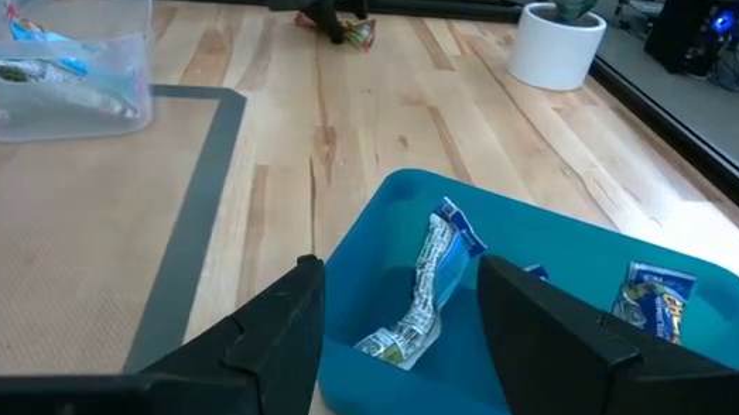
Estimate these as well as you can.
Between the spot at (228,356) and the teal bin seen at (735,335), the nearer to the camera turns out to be the spot at (228,356).
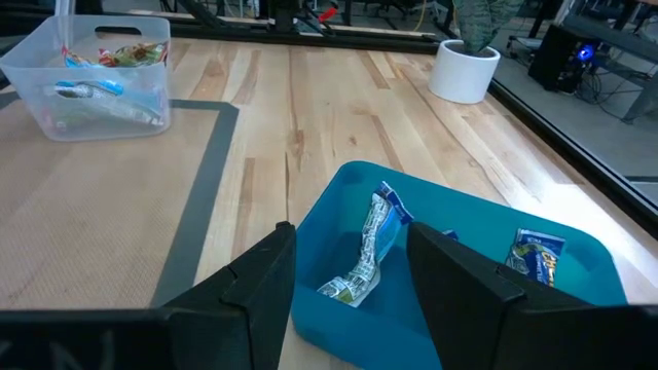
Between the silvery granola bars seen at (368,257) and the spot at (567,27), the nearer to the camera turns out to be the silvery granola bars seen at (368,257).
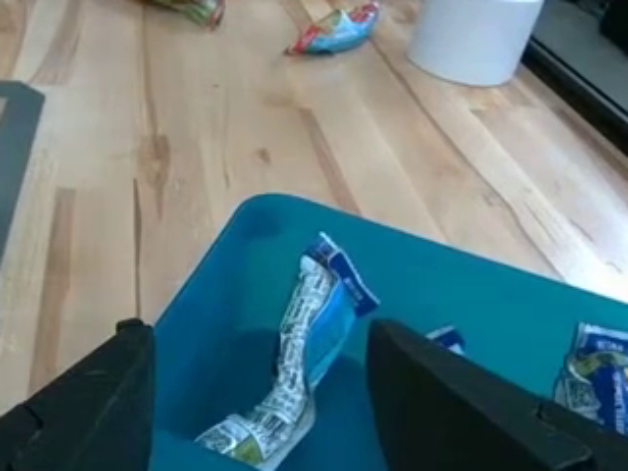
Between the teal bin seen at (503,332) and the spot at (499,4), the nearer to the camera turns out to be the teal bin seen at (503,332).
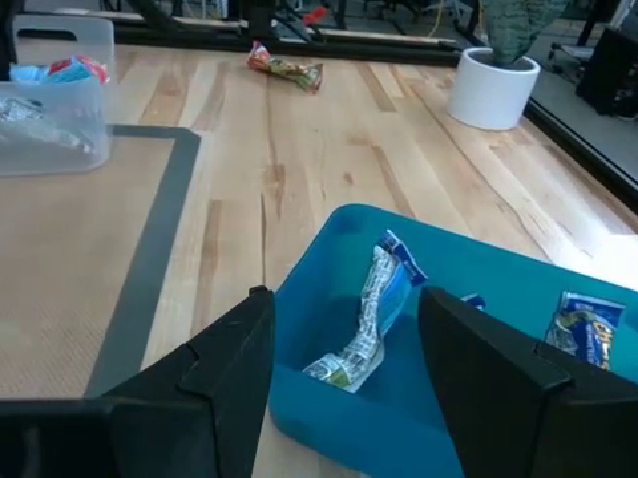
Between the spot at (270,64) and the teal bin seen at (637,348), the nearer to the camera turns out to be the teal bin seen at (637,348).
